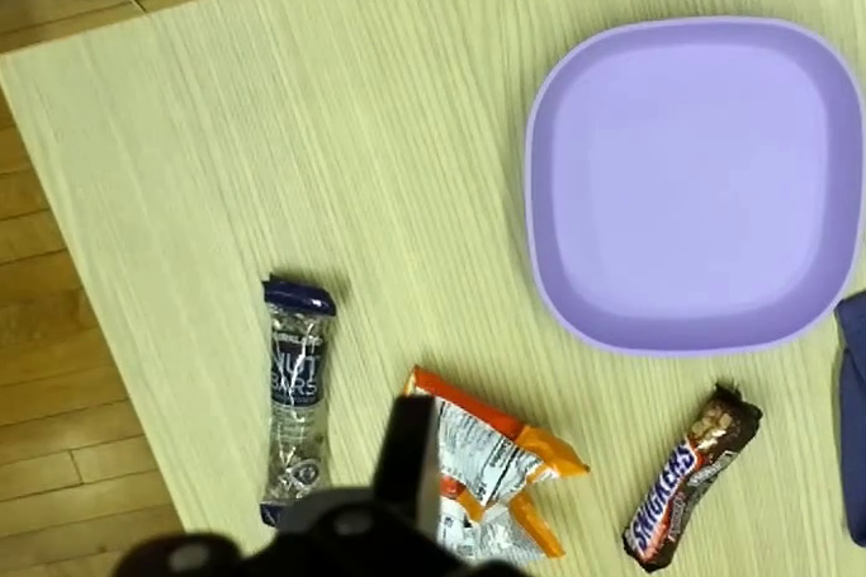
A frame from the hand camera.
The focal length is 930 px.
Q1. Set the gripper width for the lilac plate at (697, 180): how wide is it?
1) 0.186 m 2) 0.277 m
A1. 1) 0.186 m

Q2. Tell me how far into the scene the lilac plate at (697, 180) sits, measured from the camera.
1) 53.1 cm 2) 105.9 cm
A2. 1) 53.1 cm

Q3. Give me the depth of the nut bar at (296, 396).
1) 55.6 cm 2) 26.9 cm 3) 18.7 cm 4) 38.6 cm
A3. 1) 55.6 cm

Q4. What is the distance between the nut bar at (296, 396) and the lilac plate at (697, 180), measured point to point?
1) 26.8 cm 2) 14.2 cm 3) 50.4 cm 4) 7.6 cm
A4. 1) 26.8 cm

